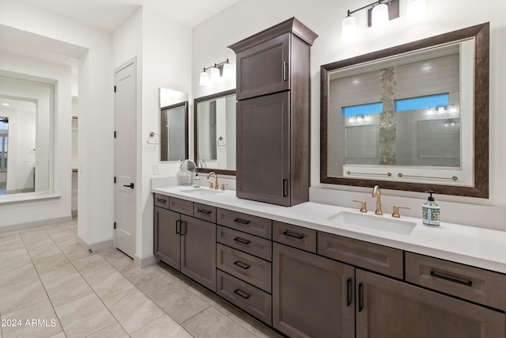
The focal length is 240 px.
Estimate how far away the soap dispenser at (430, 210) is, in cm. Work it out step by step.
Opposite edges: (431, 190), (431, 226)
Physical span ~ 20.4 cm
Apparent span = 226 - 190 = 36 px
Depth = focal length * physical span / apparent span = 240 * 20.4 / 36 = 136.0 cm
